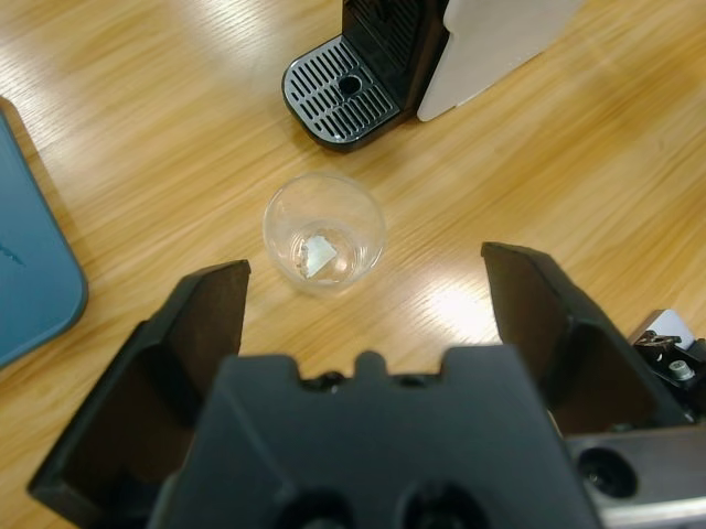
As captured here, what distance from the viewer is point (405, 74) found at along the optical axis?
24.0 cm

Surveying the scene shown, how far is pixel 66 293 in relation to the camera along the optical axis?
0.793 feet

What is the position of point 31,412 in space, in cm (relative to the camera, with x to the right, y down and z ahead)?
(-24.0, 9.2, 23.1)

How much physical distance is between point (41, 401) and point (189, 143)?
0.225m

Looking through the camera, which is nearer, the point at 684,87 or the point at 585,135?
the point at 585,135

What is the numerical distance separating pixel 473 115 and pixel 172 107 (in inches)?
10.48

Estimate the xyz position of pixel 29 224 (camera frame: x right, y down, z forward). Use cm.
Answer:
(-25.3, -4.7, 24.4)

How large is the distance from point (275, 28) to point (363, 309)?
265 mm

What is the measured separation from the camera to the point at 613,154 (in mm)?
323

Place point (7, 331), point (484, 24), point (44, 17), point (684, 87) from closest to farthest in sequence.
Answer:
1. point (484, 24)
2. point (7, 331)
3. point (44, 17)
4. point (684, 87)

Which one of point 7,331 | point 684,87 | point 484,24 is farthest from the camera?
point 684,87

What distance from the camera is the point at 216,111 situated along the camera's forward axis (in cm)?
27.6

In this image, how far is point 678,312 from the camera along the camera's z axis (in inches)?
12.16

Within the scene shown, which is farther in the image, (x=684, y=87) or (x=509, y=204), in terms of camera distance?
(x=684, y=87)

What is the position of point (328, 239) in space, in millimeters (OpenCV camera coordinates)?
(-27, -39, 275)

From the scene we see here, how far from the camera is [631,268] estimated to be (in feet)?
1.012

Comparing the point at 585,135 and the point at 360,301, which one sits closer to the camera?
the point at 360,301

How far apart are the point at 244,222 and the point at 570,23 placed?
1.294 feet

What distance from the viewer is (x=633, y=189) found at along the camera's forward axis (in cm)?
32.0

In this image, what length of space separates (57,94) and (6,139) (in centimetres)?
5.4

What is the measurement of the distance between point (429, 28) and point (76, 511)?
0.838 feet

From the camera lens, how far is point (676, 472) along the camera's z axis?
0.046 m

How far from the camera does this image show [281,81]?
0.942ft
